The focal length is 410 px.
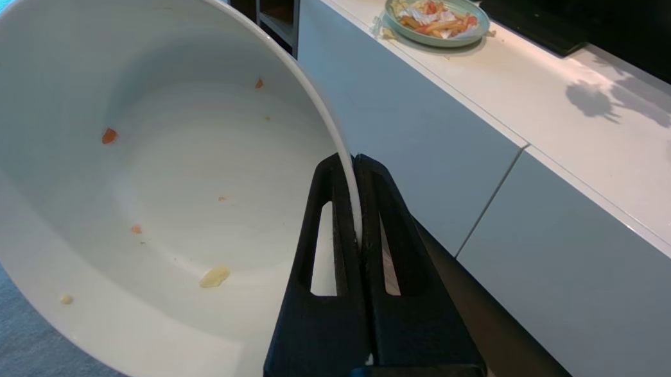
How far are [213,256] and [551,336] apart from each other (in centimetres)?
69.4

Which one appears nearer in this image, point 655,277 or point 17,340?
point 655,277

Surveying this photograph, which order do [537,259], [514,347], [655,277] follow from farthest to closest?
[514,347] > [537,259] > [655,277]

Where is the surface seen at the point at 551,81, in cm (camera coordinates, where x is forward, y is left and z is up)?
(70.5, -36.2, 18.1)

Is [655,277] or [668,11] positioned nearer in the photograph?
[655,277]

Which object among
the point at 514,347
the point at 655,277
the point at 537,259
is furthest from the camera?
the point at 514,347

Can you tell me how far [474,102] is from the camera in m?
0.649

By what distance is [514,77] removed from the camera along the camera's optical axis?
70.0 centimetres

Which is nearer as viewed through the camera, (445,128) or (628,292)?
(628,292)

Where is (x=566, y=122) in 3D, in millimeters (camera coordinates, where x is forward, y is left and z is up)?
(636, -348, 100)

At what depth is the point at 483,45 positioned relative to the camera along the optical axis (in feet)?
2.479

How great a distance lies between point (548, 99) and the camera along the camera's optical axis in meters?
0.671

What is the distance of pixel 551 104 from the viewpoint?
0.662m

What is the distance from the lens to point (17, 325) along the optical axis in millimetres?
745

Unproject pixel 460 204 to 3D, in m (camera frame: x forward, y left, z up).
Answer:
(0.744, -0.221, -0.027)

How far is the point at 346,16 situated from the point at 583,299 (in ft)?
2.063

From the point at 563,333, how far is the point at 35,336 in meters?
0.914

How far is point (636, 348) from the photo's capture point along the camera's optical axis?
57.5 cm

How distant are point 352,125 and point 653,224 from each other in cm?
58.5

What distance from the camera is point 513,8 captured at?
838mm

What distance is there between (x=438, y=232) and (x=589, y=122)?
32.7cm

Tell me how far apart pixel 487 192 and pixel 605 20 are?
0.437 metres

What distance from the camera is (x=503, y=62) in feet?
2.382
